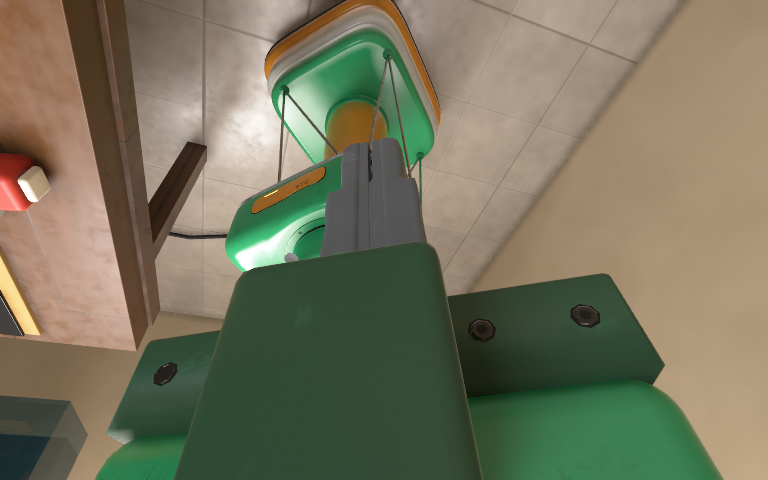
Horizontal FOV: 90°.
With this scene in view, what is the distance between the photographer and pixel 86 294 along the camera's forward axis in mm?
847

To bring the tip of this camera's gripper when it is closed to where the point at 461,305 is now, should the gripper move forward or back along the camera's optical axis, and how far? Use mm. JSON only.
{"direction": "back", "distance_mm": 83}

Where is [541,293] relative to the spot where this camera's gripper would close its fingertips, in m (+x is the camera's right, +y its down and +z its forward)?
(0.032, 0.038, -0.084)

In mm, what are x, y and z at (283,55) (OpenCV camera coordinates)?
(-286, -525, 1094)

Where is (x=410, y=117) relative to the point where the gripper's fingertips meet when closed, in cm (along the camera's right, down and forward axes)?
(7.9, -32.4, 95.1)

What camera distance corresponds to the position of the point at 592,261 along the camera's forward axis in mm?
1343

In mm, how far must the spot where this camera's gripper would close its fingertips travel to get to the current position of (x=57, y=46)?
591

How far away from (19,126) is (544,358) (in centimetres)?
79.0

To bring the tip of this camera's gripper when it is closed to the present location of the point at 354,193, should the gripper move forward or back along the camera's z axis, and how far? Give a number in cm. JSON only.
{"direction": "back", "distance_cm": 3.4}

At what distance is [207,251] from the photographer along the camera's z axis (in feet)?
6.09

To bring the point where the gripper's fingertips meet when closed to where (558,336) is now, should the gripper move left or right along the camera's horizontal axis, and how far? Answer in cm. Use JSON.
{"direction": "right", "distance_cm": 3.2}

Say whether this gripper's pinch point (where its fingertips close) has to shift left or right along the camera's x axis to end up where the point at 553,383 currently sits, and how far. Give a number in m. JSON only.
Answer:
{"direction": "right", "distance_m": 0.029}

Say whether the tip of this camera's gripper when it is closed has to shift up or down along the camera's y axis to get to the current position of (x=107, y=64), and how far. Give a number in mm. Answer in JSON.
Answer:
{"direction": "up", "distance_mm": 244}

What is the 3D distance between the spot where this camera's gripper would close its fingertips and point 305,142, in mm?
1050

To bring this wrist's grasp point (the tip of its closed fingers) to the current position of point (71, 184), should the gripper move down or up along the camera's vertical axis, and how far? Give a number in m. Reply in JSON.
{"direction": "up", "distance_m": 0.066}

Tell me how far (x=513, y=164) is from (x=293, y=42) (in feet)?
3.17

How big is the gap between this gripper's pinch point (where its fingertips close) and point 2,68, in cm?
65.8

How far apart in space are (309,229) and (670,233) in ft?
3.43

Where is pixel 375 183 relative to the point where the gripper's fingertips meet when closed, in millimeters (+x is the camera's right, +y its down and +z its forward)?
(0, 10, -31)

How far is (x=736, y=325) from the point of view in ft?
2.93
